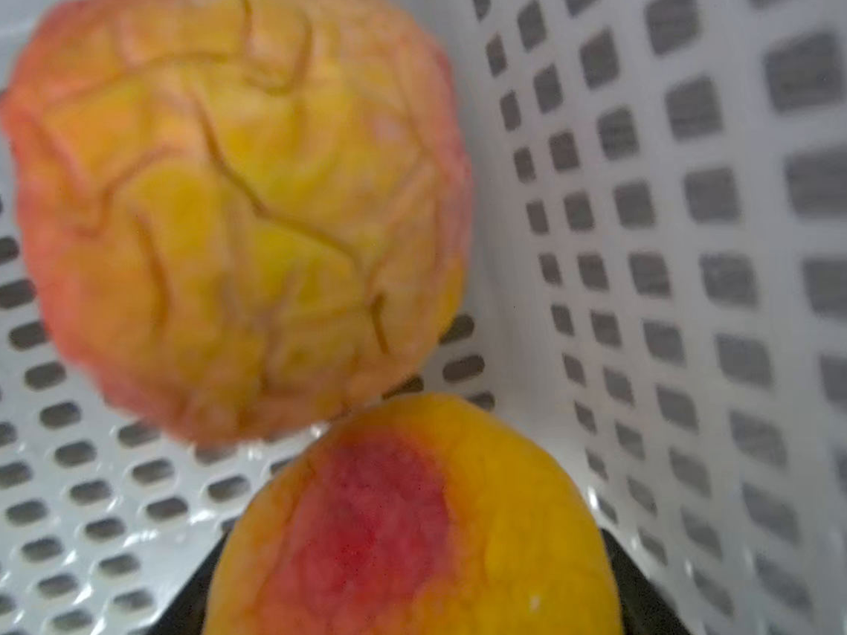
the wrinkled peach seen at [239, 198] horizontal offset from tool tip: 2.4 cm to the left
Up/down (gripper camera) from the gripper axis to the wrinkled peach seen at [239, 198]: Up
